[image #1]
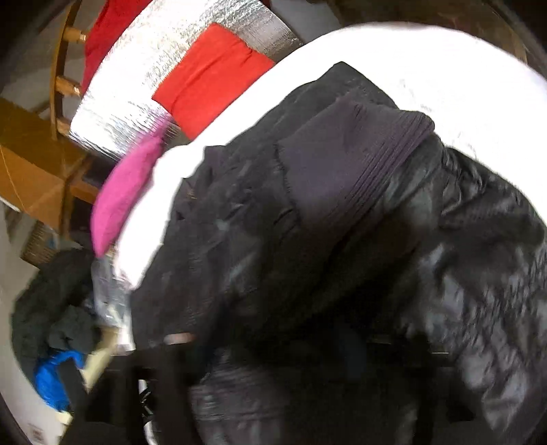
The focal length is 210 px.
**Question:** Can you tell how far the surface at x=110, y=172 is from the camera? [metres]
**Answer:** I'd estimate 0.756 m.

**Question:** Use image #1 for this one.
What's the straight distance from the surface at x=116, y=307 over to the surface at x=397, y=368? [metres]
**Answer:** Somewhere around 0.811 m.

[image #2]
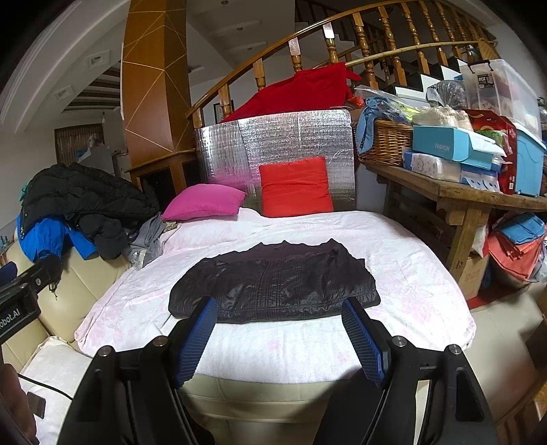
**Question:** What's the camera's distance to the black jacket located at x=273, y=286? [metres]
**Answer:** 0.472 m, roughly.

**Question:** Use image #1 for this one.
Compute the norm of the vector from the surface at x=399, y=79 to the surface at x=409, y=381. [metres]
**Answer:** About 0.282 m apart.

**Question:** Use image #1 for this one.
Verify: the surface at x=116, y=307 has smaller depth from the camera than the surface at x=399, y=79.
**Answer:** no

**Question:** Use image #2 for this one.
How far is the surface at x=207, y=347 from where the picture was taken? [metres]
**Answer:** Roughly 0.407 m.

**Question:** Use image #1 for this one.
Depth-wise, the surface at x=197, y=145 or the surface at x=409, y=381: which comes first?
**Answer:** I'd say the surface at x=409, y=381.

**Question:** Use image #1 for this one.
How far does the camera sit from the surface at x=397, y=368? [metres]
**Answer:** It's about 0.075 m away.

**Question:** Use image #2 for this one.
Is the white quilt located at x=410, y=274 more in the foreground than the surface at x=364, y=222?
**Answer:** yes

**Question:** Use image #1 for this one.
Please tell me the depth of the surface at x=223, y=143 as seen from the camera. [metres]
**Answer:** The depth is 0.381 m.

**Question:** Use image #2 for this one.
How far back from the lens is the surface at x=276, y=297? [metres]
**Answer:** 0.449 m.

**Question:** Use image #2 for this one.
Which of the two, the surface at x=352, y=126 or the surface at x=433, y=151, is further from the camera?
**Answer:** That would be the surface at x=352, y=126.

